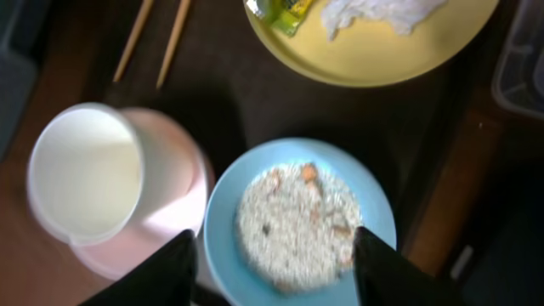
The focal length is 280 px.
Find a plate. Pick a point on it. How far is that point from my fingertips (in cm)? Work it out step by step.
Where the fingertips would meet: at (268, 252), depth ≈ 9.5 cm
Plate: at (371, 58), depth ≈ 20.9 cm
Ahead = object depth - fingertip depth = 20.9 - 9.5 = 11.4 cm
Right of the fingertips ≈ 7.8 cm
Down from the fingertips ≈ -10.6 cm
Straight-line distance = √(ahead² + right² + down²) = √(11.4² + 7.8² + (-10.6)²) = 17.4 cm
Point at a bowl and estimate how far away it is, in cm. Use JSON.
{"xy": [246, 289], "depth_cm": 18.8}
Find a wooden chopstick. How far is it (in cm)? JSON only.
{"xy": [171, 43], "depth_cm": 24.2}
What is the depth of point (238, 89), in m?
0.231
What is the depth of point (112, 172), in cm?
15.5
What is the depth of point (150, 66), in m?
0.247
